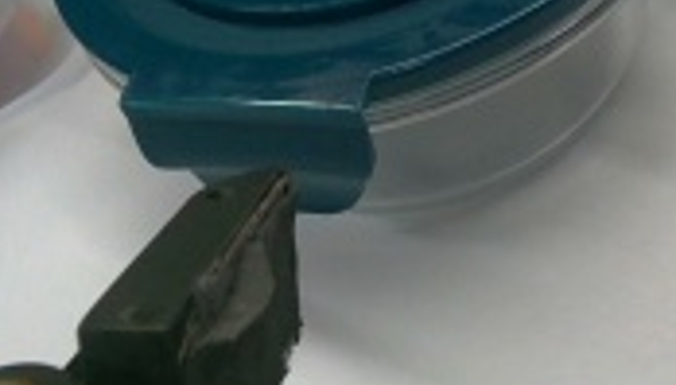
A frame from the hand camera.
distance from camera to the surface at (99, 383)?
The depth is 7.3 centimetres.
Is it the surface at (576, 71) or the surface at (29, 48) that's closer to the camera?
The closer one is the surface at (576, 71).
What's the z-distance of the surface at (507, 289) from the camera?
19.3 centimetres, roughly.
Tell me how far into the scene the surface at (576, 134) sits, measured from the camera.
Depth: 20.8 centimetres.
